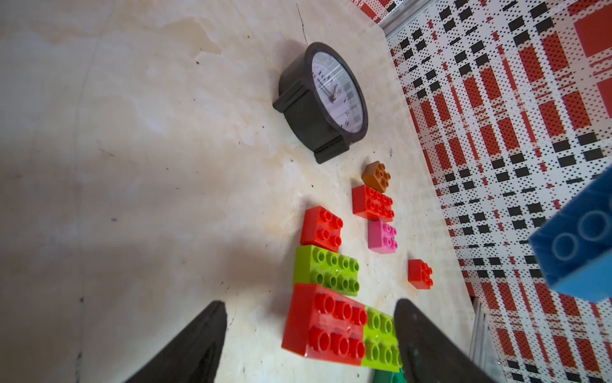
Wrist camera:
Operator: Hey, is the hand aimed at the black round clock seen at (317, 124) to within about 1 in?
Robot: No
Operator: How far is the small red block seen at (419, 272) displaced sideways from the gripper fingers?
Robot: Right by 6.3 in
Operator: What's the z-distance of the black round clock seen at (317, 124) from the camera?
Robot: Approximately 8.1 in
Operator: What's the approach distance from the fingertips to the small red block seen at (419, 272)?
Robot: Approximately 6.6 in
